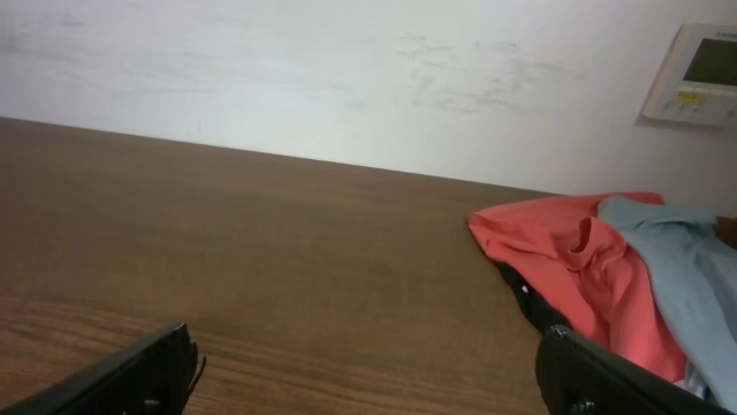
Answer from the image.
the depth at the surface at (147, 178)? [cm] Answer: 52.3 cm.
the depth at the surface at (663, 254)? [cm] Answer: 39.8 cm.
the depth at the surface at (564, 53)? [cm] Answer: 51.3 cm.
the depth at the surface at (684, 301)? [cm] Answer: 32.1 cm.
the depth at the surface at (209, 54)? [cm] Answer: 57.4 cm.
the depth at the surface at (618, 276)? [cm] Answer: 35.0 cm.
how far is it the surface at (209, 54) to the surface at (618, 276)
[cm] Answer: 61.0 cm.
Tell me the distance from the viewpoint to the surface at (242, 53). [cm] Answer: 56.8 cm.
